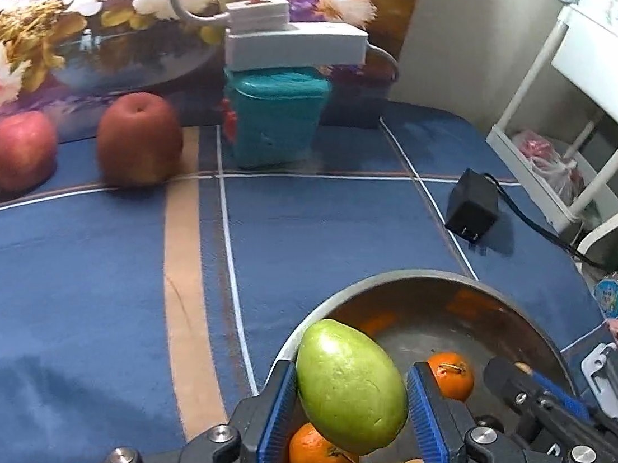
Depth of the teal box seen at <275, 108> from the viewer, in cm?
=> Roughly 24.2 centimetres.
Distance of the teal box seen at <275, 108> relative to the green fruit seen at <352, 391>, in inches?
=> Roughly 8.8 inches.
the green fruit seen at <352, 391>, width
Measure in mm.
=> Roughly 36 millimetres.
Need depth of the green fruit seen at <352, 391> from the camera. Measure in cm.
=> Roughly 10.9 centimetres.
